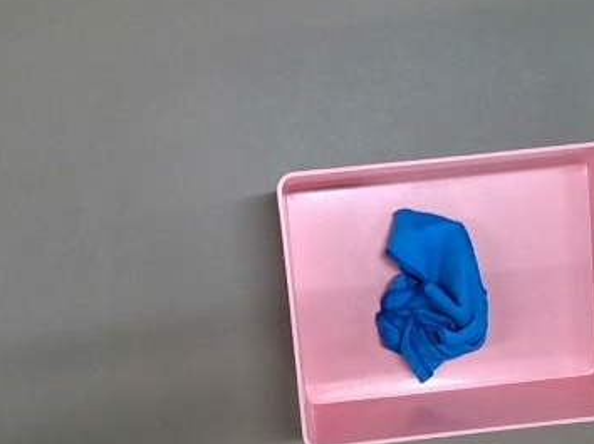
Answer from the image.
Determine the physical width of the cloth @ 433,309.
Approximately 0.094 m.
